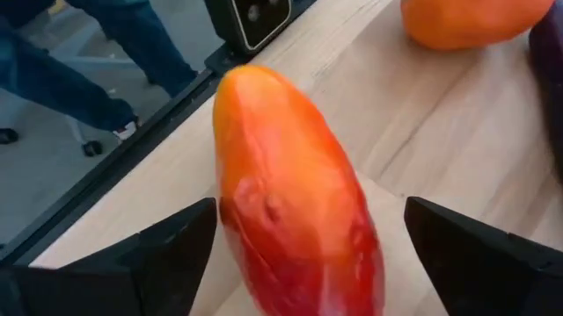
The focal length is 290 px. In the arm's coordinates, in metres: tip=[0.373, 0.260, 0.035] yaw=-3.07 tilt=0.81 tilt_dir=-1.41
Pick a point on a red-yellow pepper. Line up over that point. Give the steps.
Red-yellow pepper: pixel (295, 202)
Where the gripper would land: (310, 207)
Error right in the image ≈ -0.004 m
Error up in the image ≈ -0.004 m
Image right, in the arm's axes = (cos(yaw), sin(yaw)) = (cos(-3.07), sin(-3.07)) = (-0.997, -0.072)
Image up, in the arm's axes = (-sin(yaw), cos(yaw)) = (0.072, -0.997)
Move = error right × image right + error up × image up = -0.004 × (-0.997, -0.072) + (-0.004) × (0.072, -0.997) = (0.004, 0.004) m
Target = tip + move = (0.373, 0.260) + (0.004, 0.004) = (0.377, 0.264) m
Distance to move = √(0.004² + 0.004²) = 0.006 m
Already lined up (within 0.02 m)? 0.006 < 0.02, so yes
